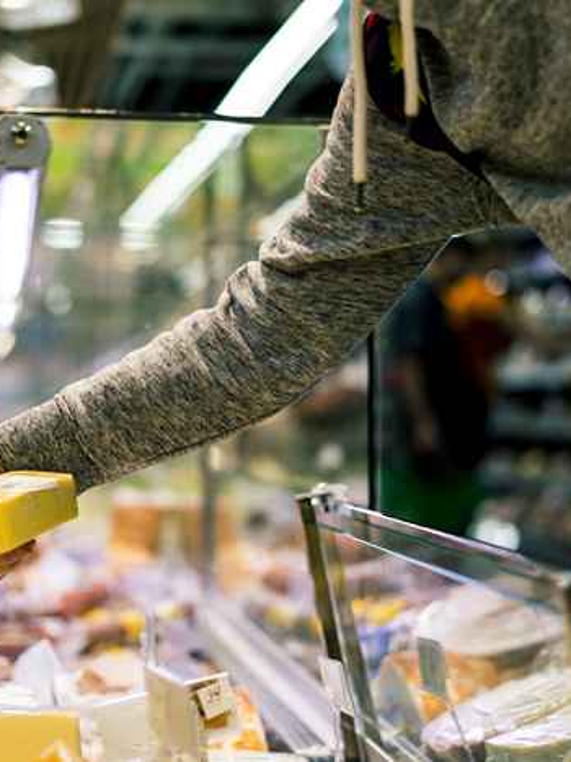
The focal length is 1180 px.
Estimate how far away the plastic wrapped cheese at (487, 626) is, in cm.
105.1
